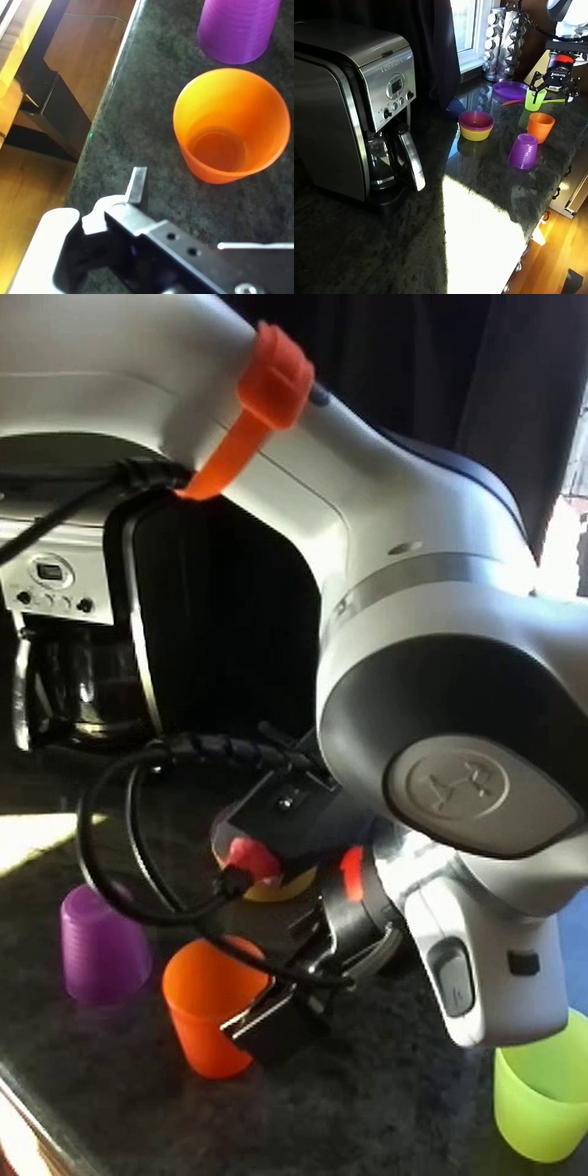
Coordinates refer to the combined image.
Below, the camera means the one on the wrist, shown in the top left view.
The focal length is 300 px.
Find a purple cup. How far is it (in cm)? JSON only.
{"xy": [236, 34], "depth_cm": 27.2}
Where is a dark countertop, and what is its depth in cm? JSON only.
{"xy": [138, 130], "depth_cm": 28.6}
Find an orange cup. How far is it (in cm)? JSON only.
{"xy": [231, 126], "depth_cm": 27.5}
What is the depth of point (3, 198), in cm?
119.9
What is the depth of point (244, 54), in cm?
29.4
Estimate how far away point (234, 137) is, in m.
0.279
